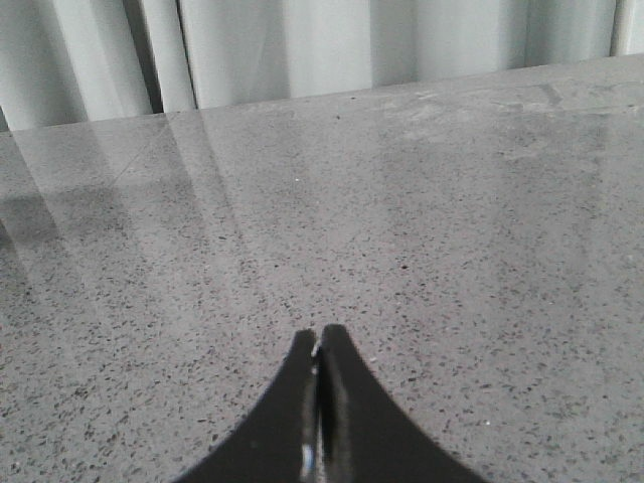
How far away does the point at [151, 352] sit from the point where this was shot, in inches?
9.4 in
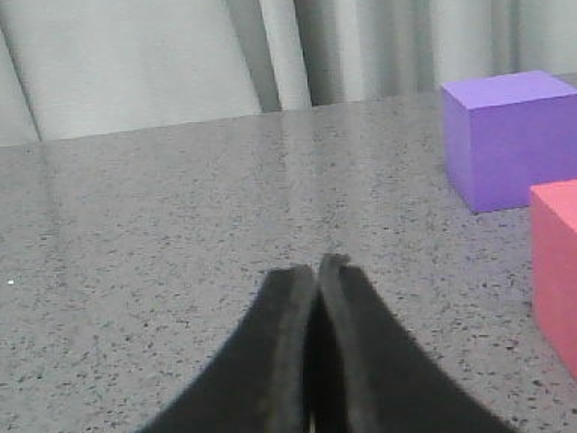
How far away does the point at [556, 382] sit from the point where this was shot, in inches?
10.4 in
